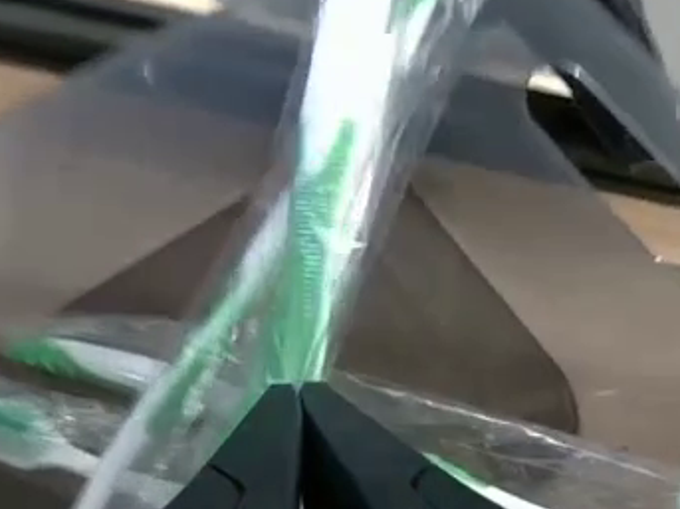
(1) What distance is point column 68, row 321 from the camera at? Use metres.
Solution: 0.166
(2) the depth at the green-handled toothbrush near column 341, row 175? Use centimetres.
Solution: 12.6
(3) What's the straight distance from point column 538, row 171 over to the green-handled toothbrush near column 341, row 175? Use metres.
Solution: 0.120
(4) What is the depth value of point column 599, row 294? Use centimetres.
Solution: 21.5
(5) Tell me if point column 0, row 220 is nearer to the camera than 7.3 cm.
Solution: No
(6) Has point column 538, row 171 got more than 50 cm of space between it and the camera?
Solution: No
